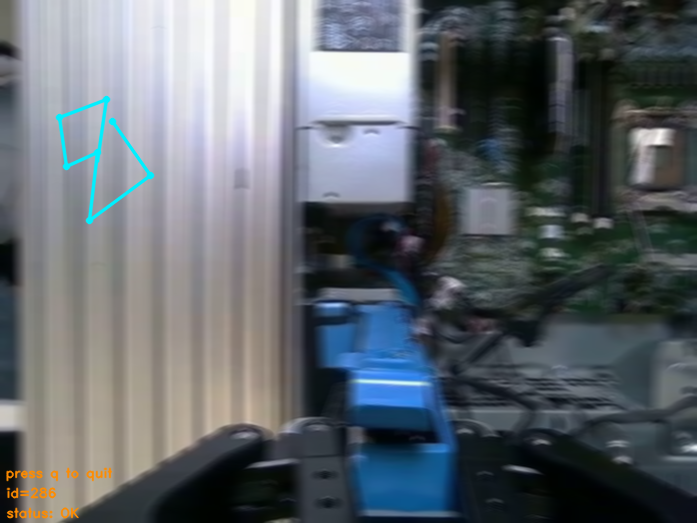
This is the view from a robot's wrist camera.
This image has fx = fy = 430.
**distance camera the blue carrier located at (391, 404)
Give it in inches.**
4.3 inches.

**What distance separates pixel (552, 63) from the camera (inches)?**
12.3 inches.

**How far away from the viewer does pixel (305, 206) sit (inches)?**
10.5 inches.

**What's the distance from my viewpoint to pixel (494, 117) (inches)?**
15.1 inches.

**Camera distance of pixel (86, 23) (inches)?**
16.1 inches.

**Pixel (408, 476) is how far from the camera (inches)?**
4.1 inches.

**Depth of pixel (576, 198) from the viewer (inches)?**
14.7 inches.

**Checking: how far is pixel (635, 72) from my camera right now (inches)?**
14.8 inches.

